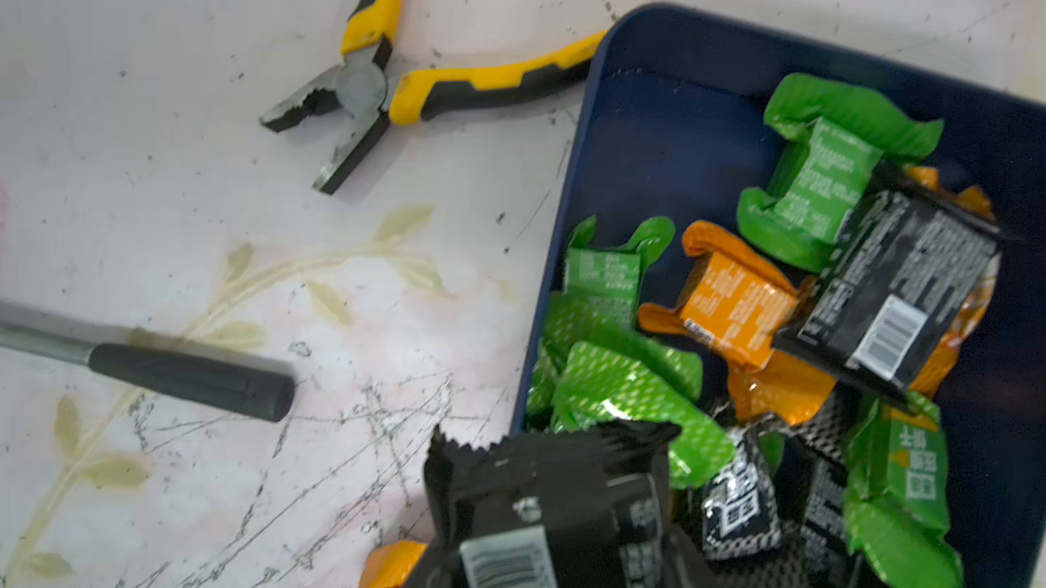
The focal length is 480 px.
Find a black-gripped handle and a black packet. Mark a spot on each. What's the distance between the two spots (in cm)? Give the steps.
Black-gripped handle: at (243, 390), depth ≈ 20.1 cm
Black packet: at (915, 251), depth ≈ 18.1 cm
Offset across the image ≈ 27.4 cm
Depth offset = 20.1 − 18.1 = 2.0 cm
Total distance = √(offset across the image² + depth offset²) = √(27.4² + 2.0²) = 27.5 cm
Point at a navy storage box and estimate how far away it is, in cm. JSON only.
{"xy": [674, 144], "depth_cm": 21.3}
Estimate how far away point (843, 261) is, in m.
0.19
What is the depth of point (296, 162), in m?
0.21
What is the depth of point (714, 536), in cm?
17.5
